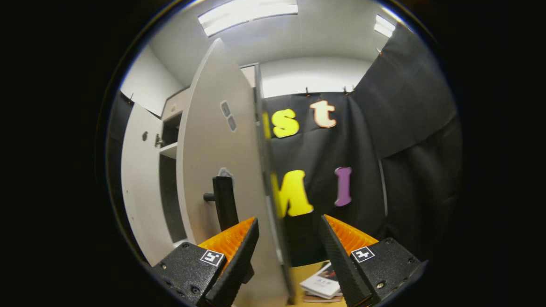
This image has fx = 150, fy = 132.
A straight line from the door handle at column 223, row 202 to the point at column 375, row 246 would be 149 millimetres long.
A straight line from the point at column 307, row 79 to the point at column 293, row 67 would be 651 millimetres long.
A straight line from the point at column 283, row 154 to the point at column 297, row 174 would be 170 millimetres long.
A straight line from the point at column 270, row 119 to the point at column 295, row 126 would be 191 millimetres long.
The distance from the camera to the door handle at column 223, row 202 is 147 millimetres.
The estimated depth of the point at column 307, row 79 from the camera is 1500 millimetres.
